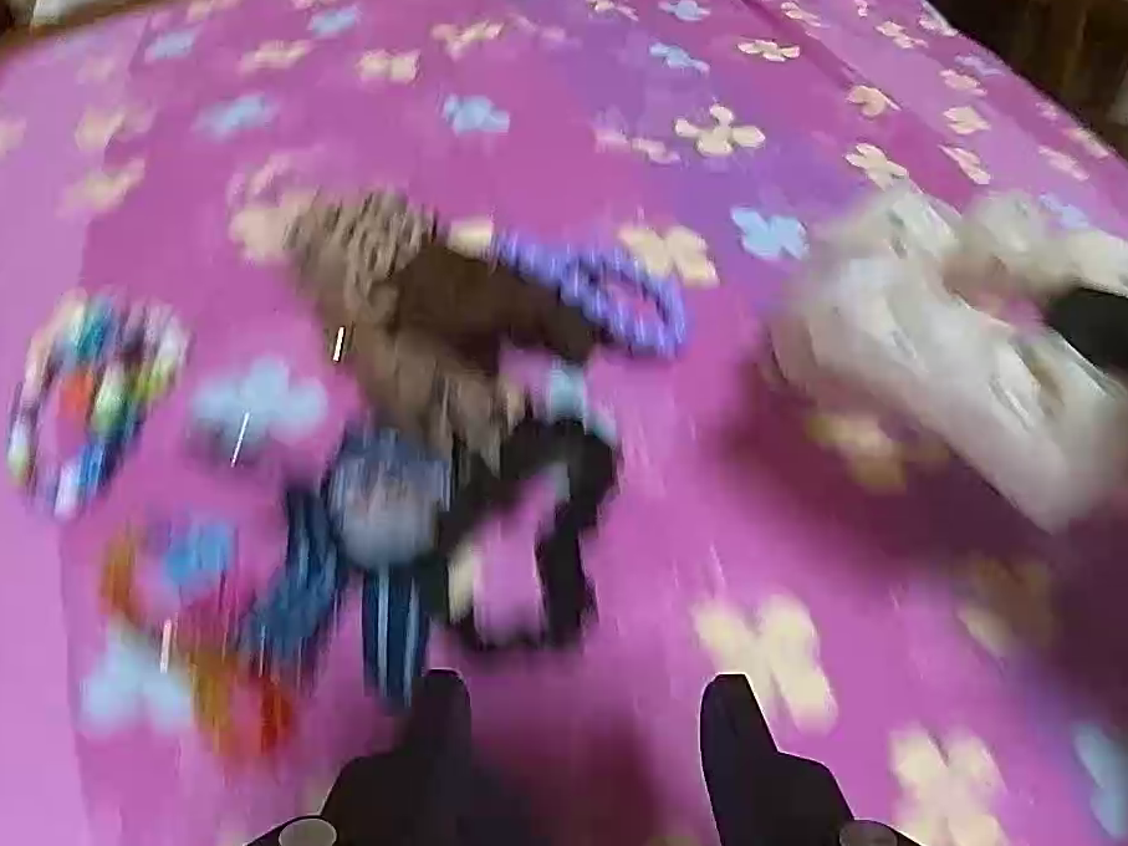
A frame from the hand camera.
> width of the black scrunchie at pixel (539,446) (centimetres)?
4 centimetres
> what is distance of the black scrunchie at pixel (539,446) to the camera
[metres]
0.20 metres
